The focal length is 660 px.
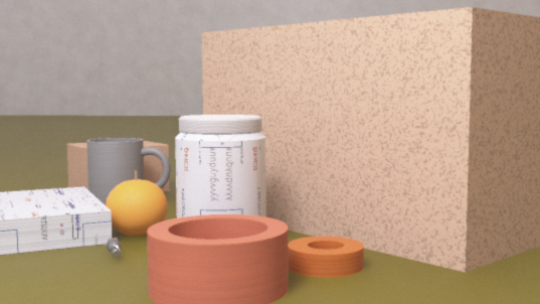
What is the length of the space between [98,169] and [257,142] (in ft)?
1.035

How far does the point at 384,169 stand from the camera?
608mm

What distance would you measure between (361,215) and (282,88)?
16.8 cm

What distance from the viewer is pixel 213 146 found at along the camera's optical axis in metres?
0.596

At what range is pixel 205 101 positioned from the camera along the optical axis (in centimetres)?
81.8

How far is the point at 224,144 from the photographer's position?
23.46 inches

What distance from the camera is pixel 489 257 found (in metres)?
0.572

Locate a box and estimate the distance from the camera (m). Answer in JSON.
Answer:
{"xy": [46, 220], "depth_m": 0.635}

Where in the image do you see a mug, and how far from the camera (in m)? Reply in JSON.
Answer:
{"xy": [119, 164], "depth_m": 0.849}

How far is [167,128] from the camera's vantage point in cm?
238.6

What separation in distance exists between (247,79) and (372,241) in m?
0.244

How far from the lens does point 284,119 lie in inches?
27.95

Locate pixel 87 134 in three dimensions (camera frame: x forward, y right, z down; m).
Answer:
(2.105, -0.570, -0.055)

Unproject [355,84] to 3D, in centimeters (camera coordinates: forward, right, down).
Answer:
(62.8, 8.2, -6.5)

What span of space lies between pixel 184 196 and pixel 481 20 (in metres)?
0.305

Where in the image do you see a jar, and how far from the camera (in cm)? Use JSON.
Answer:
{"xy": [220, 165], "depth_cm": 59.8}

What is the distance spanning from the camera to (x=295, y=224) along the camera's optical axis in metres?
0.708
